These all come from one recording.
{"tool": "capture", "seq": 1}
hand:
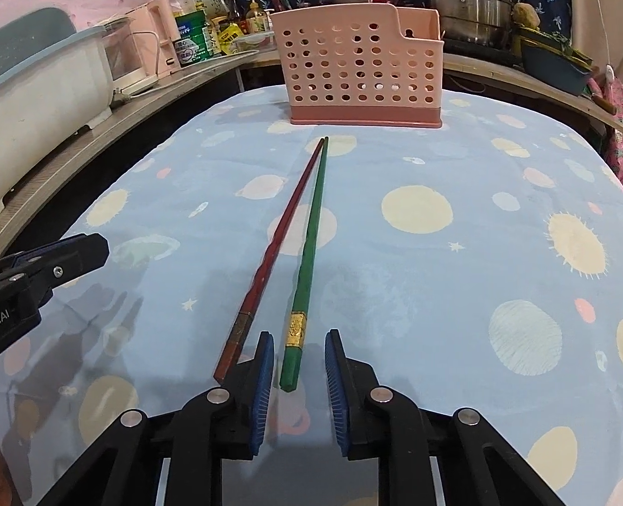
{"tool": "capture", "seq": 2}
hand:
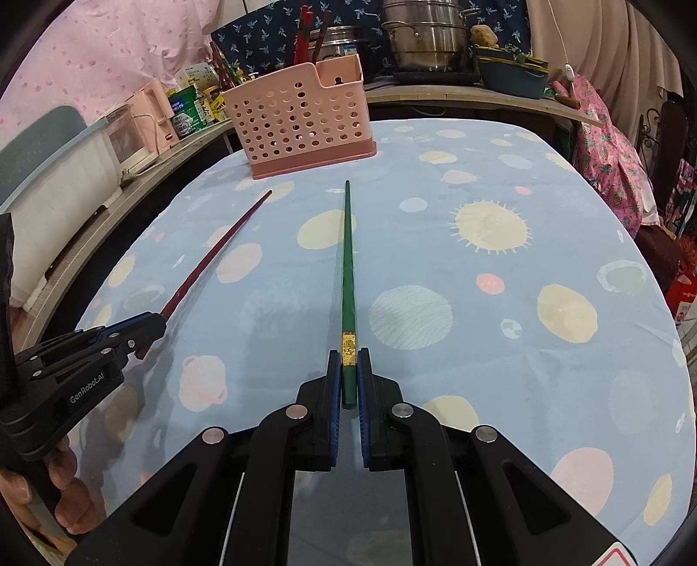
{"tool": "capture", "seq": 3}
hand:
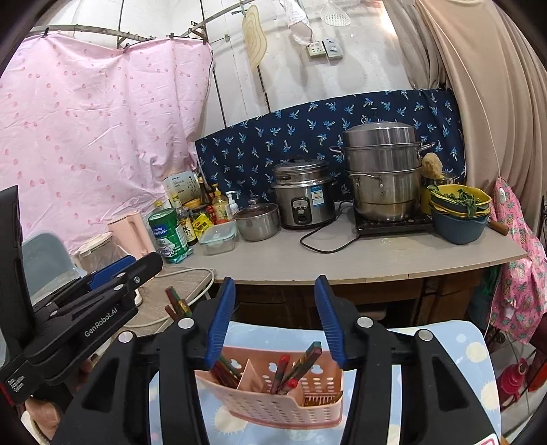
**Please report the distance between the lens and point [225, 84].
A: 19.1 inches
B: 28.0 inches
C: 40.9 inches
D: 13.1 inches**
C

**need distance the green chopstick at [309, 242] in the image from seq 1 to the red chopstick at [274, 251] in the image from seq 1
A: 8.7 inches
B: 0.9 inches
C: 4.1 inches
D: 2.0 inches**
B

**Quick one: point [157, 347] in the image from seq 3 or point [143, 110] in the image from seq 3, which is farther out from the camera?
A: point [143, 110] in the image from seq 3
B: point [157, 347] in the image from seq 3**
A

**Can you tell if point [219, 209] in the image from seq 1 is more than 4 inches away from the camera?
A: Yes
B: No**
A

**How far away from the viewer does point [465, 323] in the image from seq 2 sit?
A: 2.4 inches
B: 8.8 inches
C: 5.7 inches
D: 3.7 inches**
C

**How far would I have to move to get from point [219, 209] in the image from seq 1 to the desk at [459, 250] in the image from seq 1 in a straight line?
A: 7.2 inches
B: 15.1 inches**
A

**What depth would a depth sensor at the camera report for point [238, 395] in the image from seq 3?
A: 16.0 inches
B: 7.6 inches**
B

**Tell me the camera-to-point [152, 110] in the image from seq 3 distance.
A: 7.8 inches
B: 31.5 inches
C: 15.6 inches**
B

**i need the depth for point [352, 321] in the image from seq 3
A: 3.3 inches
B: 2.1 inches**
A

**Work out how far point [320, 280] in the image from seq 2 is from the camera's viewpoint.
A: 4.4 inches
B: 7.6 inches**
B

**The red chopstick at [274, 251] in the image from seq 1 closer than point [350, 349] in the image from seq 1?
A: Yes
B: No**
B

